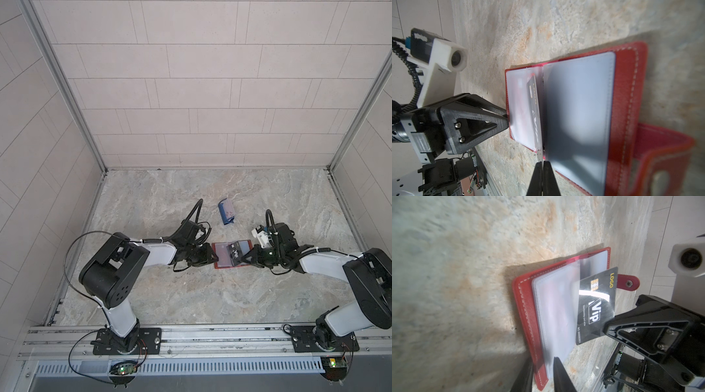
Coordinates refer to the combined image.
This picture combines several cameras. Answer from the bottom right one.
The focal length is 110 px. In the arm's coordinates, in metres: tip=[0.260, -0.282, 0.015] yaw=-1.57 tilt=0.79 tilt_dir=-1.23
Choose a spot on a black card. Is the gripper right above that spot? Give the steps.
Black card: at (593, 304)
Going straight down, the gripper lands at: (540, 361)
Error right in the image: about 0.074 m
Error up in the image: about 0.036 m
Image right, in the arm's axes = (cos(yaw), sin(yaw)) = (cos(-1.57), sin(-1.57)) = (0.001, -1.000)
Image up, in the arm's axes = (-sin(yaw), cos(yaw)) = (1.000, 0.001)
Move = error right * image right + error up * image up = 0.074 * (0.001, -1.000) + 0.036 * (1.000, 0.001) = (0.036, -0.074) m
New position = tip + move = (0.260, -0.282) + (0.036, -0.074) = (0.296, -0.356) m
Distance to move = sqrt(0.036^2 + (-0.074)^2) = 0.082 m
Lined up (within 0.02 m)? 0.082 >= 0.02, so no
